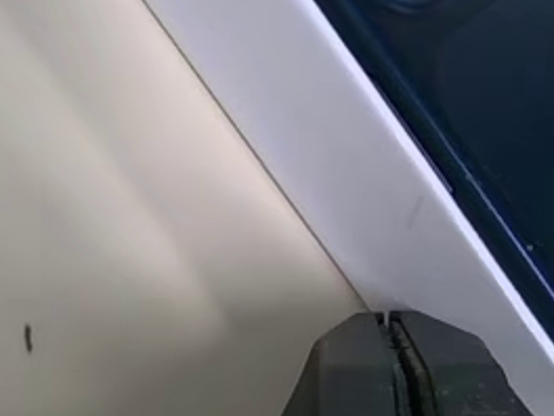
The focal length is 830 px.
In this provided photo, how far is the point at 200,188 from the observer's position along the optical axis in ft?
0.32

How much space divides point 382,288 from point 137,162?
0.107 feet

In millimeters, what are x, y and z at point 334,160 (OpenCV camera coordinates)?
(7, -5, 97)

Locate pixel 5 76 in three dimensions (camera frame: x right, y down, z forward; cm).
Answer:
(-3.0, -1.4, 9.3)

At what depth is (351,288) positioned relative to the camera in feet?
0.34

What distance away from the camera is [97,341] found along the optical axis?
0.295ft

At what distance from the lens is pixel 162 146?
0.10 metres

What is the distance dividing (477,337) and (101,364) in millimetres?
41

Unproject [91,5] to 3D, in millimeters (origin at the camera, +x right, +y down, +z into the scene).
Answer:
(-22, -24, 100)

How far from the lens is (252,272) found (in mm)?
98

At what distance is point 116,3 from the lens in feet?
0.34

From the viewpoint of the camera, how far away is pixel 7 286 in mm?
86

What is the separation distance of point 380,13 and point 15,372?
0.06 metres

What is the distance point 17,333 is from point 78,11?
0.04 metres

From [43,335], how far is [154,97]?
1.24 inches

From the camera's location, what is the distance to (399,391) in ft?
0.25

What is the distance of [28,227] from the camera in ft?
0.30
